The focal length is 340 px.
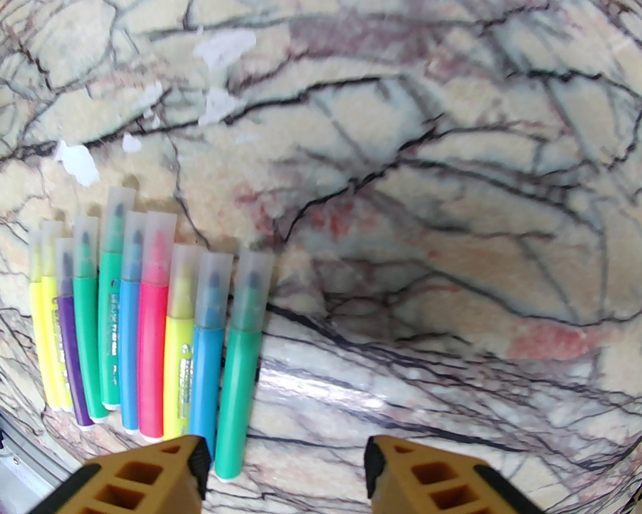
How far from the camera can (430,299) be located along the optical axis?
0.473 feet

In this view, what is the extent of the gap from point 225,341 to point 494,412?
0.490ft

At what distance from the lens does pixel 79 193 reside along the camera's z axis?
176 millimetres

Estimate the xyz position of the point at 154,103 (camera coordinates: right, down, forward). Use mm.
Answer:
(-75, -87, 162)

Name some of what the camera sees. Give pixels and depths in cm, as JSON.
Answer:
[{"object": "pen caps", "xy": [159, 236], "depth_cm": 15.2}, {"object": "outermost green pen", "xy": [240, 361], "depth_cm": 15.3}]

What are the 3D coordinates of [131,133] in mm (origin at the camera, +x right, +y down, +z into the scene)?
(-89, -72, 166)

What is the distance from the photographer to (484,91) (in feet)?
0.43

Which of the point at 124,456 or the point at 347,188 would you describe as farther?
the point at 347,188

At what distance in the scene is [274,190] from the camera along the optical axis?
0.504 feet

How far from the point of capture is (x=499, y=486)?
5.0cm

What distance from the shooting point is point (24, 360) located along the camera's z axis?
0.20 metres

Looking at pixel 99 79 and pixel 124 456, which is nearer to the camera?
pixel 124 456

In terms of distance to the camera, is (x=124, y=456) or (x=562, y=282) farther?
(x=562, y=282)

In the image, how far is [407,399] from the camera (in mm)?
149

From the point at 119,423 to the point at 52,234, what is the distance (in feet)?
0.43

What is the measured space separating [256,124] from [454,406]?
172 millimetres

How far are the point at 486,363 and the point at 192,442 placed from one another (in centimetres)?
14.0

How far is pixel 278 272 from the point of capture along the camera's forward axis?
156 millimetres
